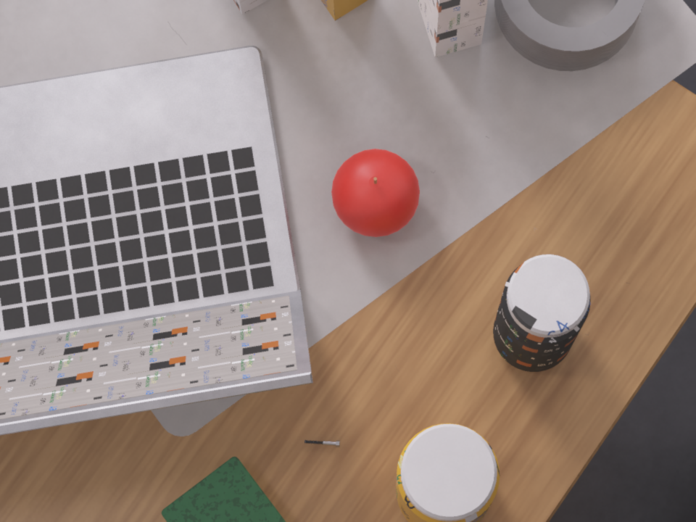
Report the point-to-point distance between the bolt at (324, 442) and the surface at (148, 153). 0.26 meters.
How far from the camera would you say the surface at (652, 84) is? 1.48 meters.
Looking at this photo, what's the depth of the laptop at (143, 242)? 1.45 meters.
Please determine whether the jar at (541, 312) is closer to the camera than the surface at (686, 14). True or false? True.
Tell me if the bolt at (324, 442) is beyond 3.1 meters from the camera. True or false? False.
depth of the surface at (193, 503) 1.38 meters.
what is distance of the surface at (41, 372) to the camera 1.34 meters.
